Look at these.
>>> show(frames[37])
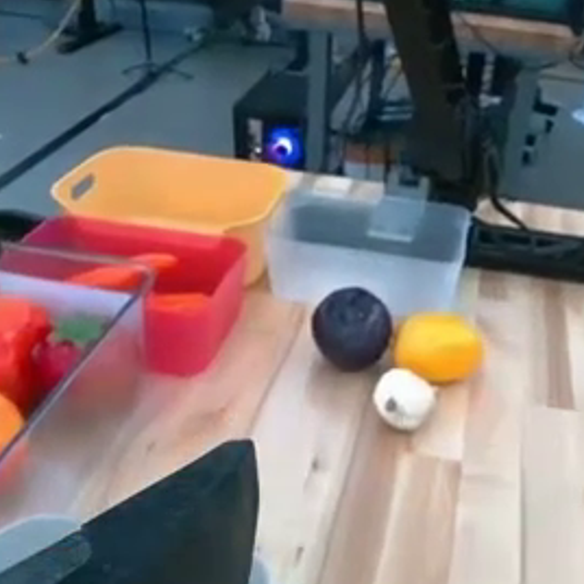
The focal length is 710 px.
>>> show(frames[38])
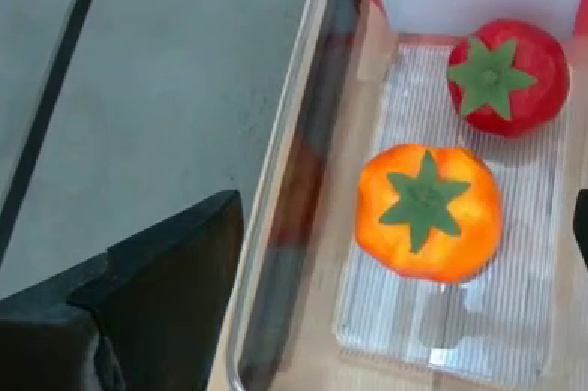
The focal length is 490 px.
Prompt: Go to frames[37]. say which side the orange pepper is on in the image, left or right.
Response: Left

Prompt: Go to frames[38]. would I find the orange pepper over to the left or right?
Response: Right

